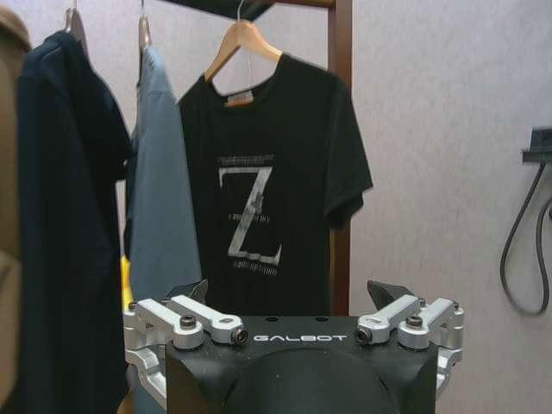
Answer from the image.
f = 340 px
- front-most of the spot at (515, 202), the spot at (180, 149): spot at (180, 149)
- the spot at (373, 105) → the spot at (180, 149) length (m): 1.306
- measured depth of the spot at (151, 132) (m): 0.391
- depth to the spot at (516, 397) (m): 1.087
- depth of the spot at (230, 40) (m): 0.610
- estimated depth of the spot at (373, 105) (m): 1.527
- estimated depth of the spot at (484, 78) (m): 1.122
